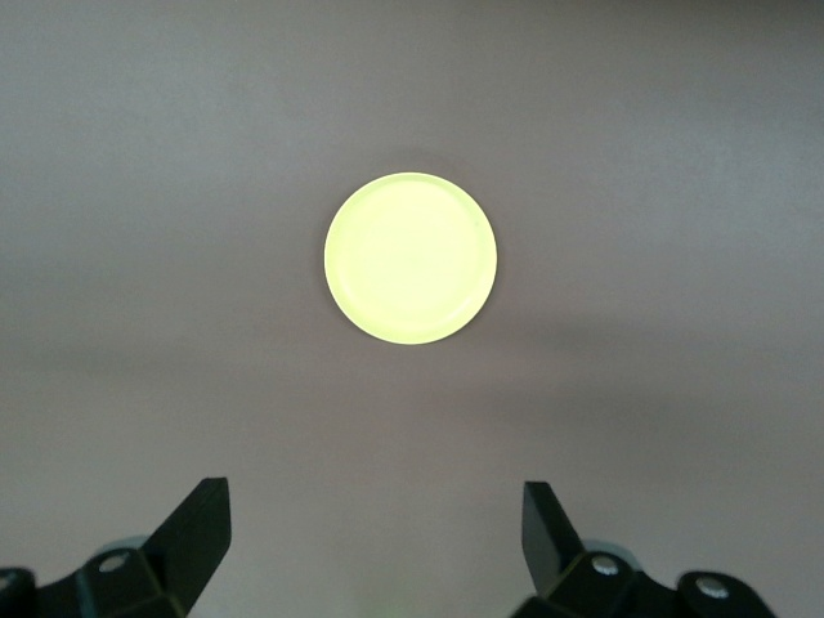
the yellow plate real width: 18.6 cm
